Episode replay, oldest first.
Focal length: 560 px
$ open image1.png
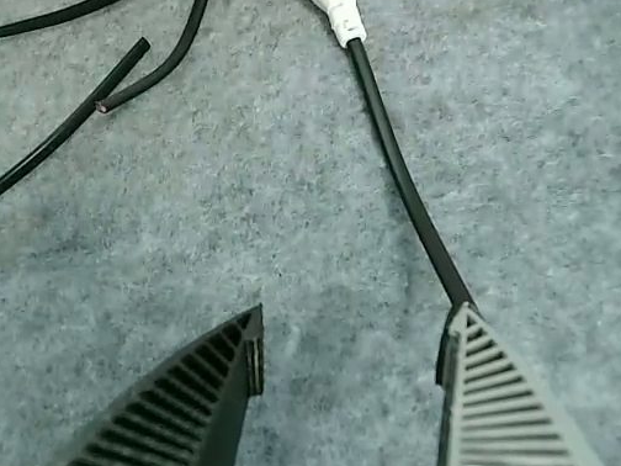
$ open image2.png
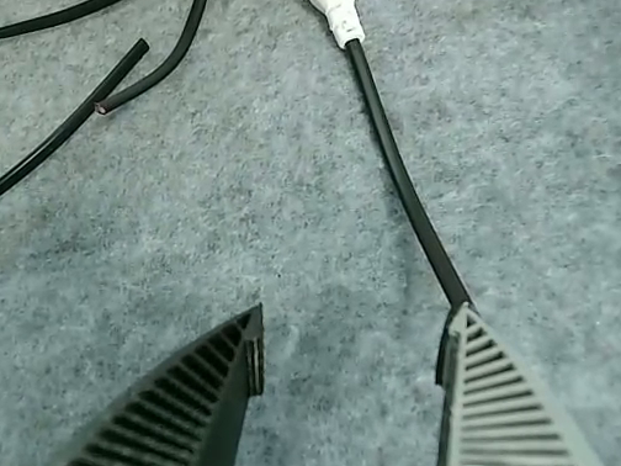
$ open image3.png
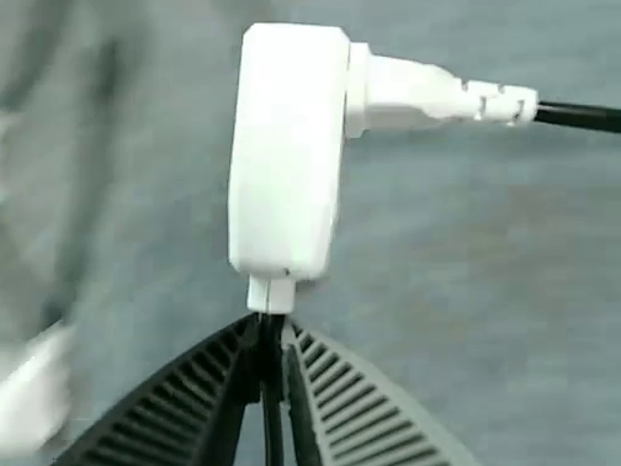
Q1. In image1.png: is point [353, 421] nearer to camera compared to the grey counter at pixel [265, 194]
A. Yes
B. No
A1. A.

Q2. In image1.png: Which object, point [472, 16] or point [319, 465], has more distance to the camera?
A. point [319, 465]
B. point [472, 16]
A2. B.

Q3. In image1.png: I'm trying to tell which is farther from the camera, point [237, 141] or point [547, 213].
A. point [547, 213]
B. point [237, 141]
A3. B.

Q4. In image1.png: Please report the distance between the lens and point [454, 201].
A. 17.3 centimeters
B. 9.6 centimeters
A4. A.

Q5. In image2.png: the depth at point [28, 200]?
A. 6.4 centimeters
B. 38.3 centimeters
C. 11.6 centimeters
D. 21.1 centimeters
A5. D.

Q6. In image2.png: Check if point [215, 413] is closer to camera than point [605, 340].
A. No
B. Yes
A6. B.

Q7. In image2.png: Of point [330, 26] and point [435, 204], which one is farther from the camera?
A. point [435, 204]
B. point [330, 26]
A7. B.

